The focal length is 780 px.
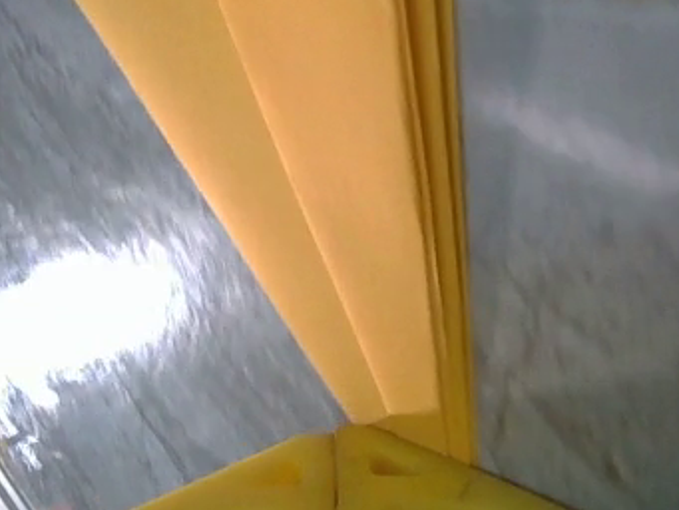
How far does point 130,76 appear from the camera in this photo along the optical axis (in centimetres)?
10.4

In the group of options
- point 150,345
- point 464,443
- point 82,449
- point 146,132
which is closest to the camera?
point 464,443

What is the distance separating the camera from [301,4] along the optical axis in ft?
0.239

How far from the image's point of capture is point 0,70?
0.136 metres

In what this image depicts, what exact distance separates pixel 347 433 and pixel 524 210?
0.039 meters

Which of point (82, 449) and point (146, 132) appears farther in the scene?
point (82, 449)

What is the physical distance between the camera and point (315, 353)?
94 mm

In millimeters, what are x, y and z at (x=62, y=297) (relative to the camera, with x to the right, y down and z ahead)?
(-54, 8, 152)

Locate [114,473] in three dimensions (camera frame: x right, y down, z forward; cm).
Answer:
(-4.6, 4.5, 16.5)

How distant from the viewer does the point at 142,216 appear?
0.380 feet

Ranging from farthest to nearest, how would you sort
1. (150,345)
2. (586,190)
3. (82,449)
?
1. (82,449)
2. (150,345)
3. (586,190)

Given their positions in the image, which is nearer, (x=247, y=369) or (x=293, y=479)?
(x=293, y=479)

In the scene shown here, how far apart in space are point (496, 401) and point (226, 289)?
4.3 cm

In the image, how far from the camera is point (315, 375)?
9.7 cm

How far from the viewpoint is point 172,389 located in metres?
0.130

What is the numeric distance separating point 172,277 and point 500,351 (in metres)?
0.059

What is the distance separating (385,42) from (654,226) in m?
0.027

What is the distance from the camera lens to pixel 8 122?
0.142 m

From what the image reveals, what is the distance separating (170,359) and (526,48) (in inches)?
3.36

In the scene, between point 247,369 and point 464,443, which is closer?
point 464,443

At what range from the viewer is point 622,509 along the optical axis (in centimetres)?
7.0

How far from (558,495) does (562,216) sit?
0.092 feet

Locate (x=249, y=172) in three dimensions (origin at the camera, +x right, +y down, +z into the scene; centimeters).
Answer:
(-1.0, -1.0, 9.0)
